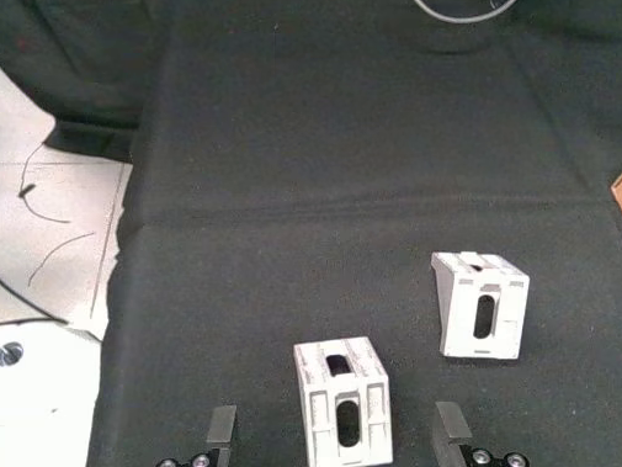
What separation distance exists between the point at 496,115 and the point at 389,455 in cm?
22.1

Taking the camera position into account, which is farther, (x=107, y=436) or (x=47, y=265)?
(x=47, y=265)

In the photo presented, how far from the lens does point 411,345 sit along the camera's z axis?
0.748ft

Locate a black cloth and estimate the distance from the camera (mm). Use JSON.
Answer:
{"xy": [314, 139], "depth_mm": 296}

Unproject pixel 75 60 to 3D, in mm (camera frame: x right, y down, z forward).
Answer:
(-480, -352, 984)

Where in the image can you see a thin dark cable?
(63, 244)

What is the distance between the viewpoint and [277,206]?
0.269m

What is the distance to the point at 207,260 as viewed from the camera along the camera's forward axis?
24.9 centimetres

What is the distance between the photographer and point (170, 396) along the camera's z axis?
21.1 cm

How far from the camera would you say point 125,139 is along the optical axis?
1153 millimetres

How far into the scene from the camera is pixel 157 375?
0.708 feet

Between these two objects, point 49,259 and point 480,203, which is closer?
point 480,203

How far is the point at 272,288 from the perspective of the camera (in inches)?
9.50

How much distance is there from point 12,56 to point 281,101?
0.932 meters

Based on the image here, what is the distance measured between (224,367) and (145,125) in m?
0.169

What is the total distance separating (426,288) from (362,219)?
0.051 meters

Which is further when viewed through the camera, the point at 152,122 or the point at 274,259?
the point at 152,122

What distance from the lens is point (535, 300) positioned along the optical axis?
24.4 cm

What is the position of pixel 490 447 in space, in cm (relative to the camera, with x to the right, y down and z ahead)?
(7.7, 9.2, 20.5)
